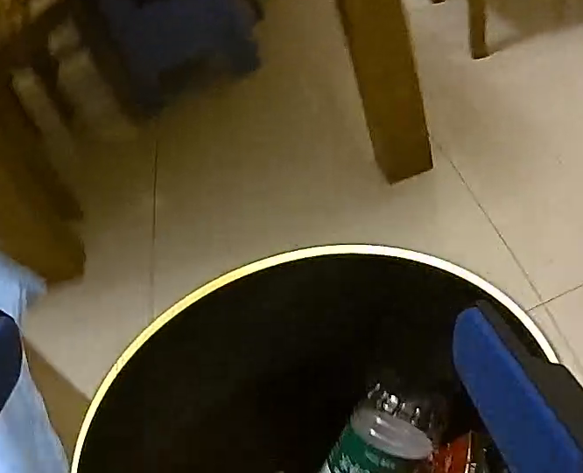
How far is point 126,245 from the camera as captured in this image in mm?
1083

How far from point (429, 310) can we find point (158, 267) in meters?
0.781

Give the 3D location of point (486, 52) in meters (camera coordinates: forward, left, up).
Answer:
(1.178, -0.477, 0.423)

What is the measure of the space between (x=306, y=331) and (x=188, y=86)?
4.300 feet

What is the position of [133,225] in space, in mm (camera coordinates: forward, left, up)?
(1124, 339, 21)

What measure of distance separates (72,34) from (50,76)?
0.491 feet

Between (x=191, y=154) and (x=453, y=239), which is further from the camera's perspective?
(x=191, y=154)

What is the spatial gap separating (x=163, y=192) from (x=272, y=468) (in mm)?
864

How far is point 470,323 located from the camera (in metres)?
0.107

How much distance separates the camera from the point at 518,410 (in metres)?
0.088

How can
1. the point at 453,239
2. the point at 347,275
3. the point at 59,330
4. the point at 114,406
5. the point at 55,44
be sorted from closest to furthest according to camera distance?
the point at 114,406, the point at 347,275, the point at 453,239, the point at 59,330, the point at 55,44

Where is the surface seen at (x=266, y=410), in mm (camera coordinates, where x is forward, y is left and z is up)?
(359, 15, -121)

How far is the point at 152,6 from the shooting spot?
1.253 m

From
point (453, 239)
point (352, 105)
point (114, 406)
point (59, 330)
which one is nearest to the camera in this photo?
point (114, 406)

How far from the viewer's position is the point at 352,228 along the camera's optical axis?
932 mm

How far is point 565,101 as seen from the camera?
97.8 centimetres

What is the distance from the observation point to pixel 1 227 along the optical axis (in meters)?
0.892

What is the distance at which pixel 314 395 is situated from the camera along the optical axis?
14.33 inches

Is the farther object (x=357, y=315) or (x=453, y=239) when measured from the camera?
(x=453, y=239)

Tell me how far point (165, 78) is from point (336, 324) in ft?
4.293

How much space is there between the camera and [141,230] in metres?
1.099

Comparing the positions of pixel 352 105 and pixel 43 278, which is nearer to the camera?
pixel 43 278

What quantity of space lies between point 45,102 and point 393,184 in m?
1.339
